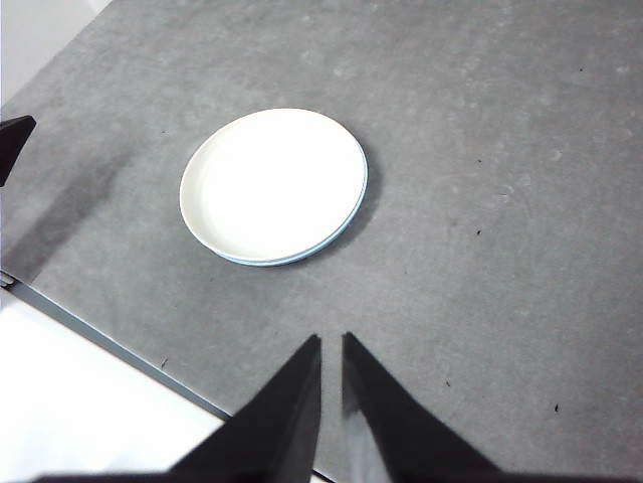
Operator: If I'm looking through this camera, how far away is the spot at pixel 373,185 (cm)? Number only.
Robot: 49.3
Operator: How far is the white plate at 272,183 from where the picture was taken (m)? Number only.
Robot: 0.511
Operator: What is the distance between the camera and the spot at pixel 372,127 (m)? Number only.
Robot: 0.536
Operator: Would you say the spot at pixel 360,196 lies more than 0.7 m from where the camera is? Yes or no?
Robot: no
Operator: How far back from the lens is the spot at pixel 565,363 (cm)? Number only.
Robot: 36.4
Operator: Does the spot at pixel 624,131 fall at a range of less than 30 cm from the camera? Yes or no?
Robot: no
